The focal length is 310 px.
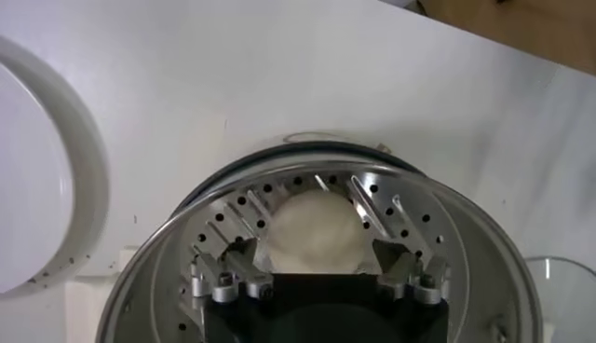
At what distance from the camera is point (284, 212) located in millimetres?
231

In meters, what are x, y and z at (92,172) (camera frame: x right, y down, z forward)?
(-0.257, 0.000, 0.373)

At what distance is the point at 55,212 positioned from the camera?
0.36 meters

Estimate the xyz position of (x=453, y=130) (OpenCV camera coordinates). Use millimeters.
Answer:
(199, -55, 397)

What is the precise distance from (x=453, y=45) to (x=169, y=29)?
33.9 cm

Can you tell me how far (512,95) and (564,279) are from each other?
0.30 meters

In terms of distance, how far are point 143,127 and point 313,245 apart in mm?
266

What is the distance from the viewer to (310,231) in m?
0.22

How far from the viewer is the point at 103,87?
35.0cm

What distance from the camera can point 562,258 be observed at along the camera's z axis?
451 mm

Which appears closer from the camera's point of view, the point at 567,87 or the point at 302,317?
the point at 302,317

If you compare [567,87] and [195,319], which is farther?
[567,87]

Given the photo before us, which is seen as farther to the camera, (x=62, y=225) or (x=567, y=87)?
(x=567, y=87)

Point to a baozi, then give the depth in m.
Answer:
(312, 235), 0.221 m

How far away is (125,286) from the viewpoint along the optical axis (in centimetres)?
17.6

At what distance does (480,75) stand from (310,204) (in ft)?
1.01

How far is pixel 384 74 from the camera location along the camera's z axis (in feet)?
1.23

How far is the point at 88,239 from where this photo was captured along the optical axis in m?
0.39
